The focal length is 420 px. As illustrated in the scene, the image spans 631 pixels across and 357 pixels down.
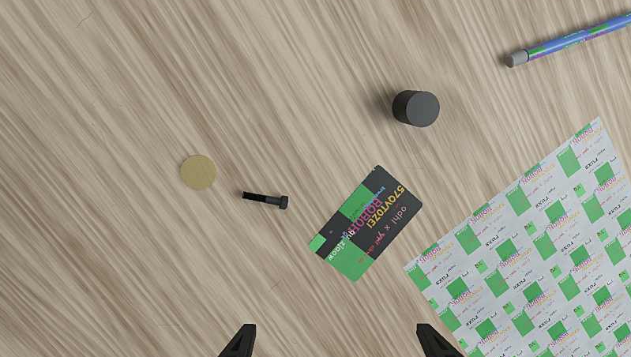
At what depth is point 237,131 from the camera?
29.8 centimetres

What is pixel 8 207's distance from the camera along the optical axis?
28.1 centimetres

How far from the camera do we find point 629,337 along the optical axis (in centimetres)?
42.0

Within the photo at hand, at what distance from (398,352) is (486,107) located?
0.224 meters

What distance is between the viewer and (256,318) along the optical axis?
336 mm

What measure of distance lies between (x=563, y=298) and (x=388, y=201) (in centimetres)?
20.7

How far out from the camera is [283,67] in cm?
29.4

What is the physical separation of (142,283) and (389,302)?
0.200 meters

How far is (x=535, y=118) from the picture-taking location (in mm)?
342

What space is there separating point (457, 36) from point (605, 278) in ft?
0.903

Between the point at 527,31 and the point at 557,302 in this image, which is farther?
the point at 557,302

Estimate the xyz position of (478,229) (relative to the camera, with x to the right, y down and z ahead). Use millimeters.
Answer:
(140, 44, 356)

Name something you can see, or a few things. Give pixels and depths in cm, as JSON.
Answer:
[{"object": "coin", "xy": [198, 171], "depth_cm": 29.8}, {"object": "pen", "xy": [576, 37], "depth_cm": 32.0}, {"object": "cap", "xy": [415, 107], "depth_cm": 29.1}, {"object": "card", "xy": [366, 223], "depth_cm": 33.4}, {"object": "bolt", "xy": [267, 199], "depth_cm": 30.6}]

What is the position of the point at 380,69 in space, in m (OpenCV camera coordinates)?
(0.048, -0.081, 0.307)

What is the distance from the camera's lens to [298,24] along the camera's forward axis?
28.9 cm

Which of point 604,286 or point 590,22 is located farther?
point 604,286

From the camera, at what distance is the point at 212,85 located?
28.8cm

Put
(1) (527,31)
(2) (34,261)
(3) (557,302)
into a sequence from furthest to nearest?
(3) (557,302)
(1) (527,31)
(2) (34,261)
